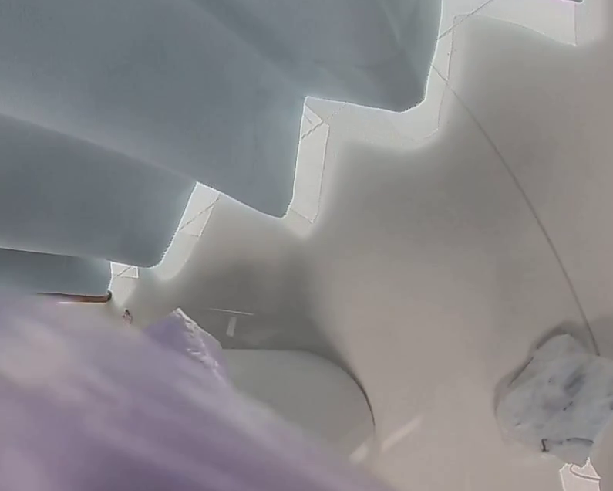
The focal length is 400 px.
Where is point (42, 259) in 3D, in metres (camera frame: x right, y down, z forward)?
(-0.353, 0.015, 0.461)

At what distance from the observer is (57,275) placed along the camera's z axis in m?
0.485

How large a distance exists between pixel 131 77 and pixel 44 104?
73 mm

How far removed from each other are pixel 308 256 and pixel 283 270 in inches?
1.36

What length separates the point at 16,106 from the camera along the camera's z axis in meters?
0.182

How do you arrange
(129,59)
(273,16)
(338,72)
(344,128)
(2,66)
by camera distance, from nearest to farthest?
(2,66), (129,59), (273,16), (338,72), (344,128)

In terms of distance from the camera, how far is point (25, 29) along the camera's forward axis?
18.0cm

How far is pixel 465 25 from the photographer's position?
428 millimetres

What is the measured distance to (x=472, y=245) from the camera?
397 millimetres

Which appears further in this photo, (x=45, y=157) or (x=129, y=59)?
(x=45, y=157)

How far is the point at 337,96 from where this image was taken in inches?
16.43

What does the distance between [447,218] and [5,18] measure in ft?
1.312

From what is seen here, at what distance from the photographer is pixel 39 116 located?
19.8cm

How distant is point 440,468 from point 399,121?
0.347 metres

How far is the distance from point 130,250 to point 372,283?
291mm

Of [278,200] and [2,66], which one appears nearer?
[2,66]

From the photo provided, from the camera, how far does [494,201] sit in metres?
0.394

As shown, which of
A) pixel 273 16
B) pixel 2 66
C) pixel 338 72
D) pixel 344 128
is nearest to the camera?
pixel 2 66

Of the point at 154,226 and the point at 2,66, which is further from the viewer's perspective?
the point at 154,226

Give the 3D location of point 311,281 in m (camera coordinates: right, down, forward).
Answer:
(0.007, 0.040, 0.461)

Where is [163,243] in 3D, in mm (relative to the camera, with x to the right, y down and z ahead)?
(-186, -4, 509)

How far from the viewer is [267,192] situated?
1.353ft

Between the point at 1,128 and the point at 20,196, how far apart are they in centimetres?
7.3
